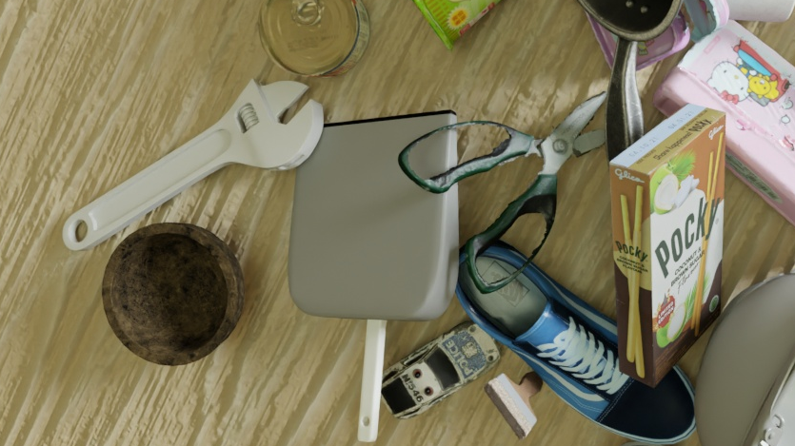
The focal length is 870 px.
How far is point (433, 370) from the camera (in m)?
0.72
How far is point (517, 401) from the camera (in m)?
0.68
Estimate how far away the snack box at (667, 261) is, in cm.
64.4
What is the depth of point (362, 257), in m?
0.69
